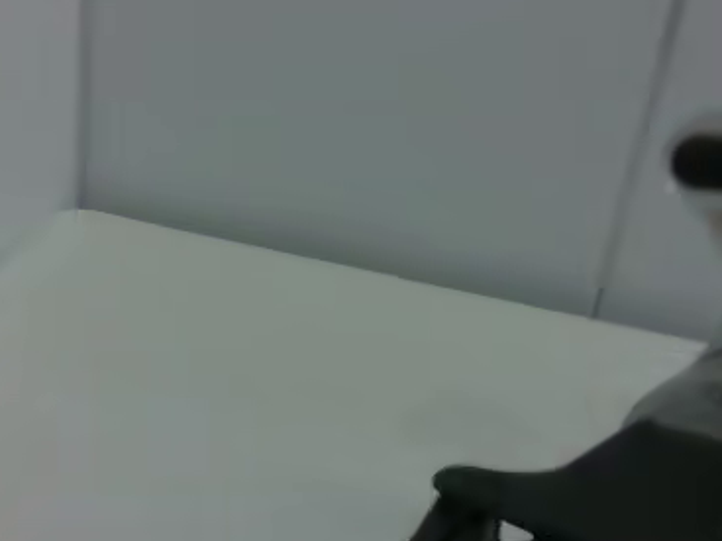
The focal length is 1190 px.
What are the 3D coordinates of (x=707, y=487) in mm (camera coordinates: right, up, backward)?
(98, -62, -351)

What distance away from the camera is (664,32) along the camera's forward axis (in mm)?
781

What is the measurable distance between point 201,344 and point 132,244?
135 millimetres

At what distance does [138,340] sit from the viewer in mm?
714

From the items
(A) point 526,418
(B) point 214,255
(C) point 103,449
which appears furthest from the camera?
(B) point 214,255

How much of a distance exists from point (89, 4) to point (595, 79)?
339 mm

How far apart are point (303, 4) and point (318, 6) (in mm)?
10

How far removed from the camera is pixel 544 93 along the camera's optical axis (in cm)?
80.4

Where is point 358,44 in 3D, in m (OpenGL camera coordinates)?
(-0.002, 0.150, -0.802)

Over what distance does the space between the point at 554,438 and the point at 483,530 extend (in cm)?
35.5

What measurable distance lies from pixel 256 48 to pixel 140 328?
213mm

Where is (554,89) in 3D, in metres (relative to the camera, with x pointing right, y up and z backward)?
(0.125, 0.118, -0.803)

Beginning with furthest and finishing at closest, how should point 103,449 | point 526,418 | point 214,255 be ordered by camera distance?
point 214,255, point 526,418, point 103,449

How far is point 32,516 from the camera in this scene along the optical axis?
1.826 feet

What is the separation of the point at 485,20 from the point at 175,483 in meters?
0.371

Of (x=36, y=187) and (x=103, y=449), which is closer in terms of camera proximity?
(x=103, y=449)

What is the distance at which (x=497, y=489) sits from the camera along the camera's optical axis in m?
0.354

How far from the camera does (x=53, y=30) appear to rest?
0.769 meters

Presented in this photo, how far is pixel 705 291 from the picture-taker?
851 millimetres

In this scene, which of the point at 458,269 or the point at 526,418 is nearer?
the point at 526,418

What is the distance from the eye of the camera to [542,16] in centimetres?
78.4

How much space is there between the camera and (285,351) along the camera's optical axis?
73.3 centimetres

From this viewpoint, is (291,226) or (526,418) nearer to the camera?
(526,418)
